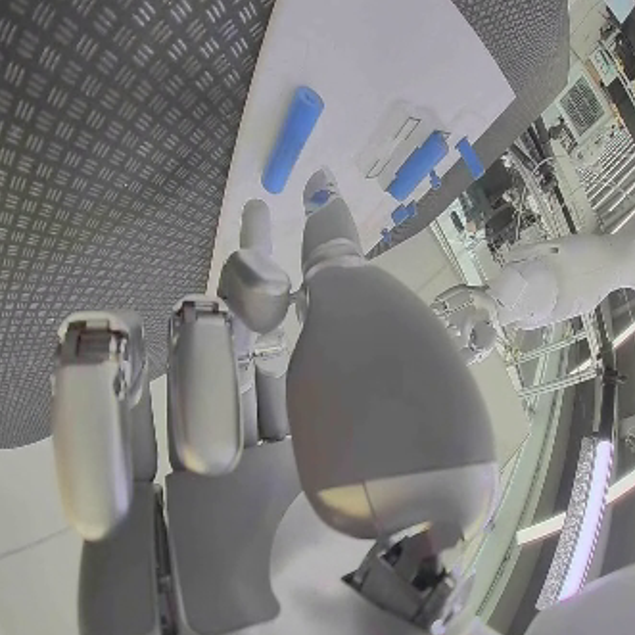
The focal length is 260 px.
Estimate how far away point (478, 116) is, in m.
0.243
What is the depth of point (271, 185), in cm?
13.8
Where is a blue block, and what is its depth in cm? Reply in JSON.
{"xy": [305, 106], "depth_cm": 10.5}
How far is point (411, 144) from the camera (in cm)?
18.9
